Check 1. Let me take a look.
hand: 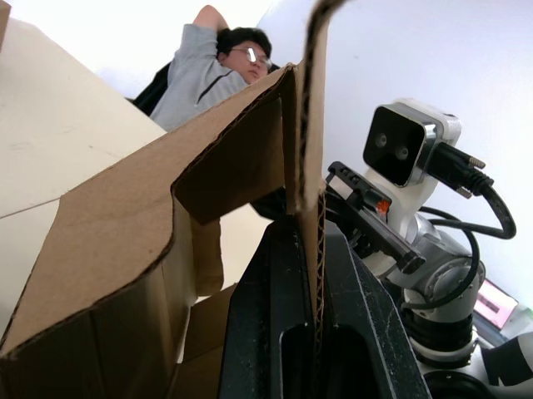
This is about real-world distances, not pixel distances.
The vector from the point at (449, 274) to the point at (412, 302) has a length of 4.2 centimeters.
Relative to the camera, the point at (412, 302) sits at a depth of 28.4 centimeters.
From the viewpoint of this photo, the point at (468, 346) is 30.4 centimeters away.
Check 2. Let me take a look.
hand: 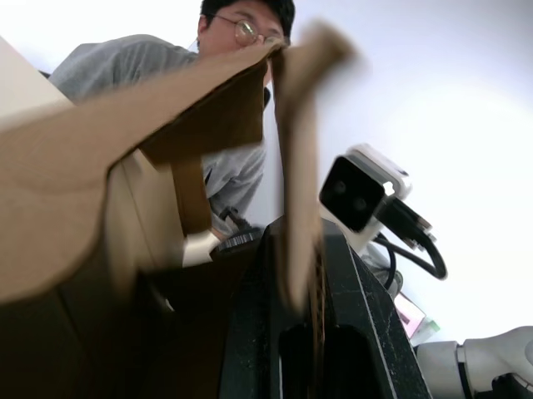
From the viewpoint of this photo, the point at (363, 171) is 20.7 centimeters away.
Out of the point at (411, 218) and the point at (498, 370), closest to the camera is the point at (411, 218).
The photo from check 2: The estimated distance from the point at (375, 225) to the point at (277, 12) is 72.6 centimeters.
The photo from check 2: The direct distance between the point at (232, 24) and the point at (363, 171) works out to 72.2 centimeters.
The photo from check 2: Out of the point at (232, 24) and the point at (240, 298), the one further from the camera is the point at (232, 24).
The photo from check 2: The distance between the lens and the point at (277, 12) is 77.4 centimeters.
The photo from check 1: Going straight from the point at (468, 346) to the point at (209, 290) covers 27.2 centimeters.
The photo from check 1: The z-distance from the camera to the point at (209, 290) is 17.2 centimeters.
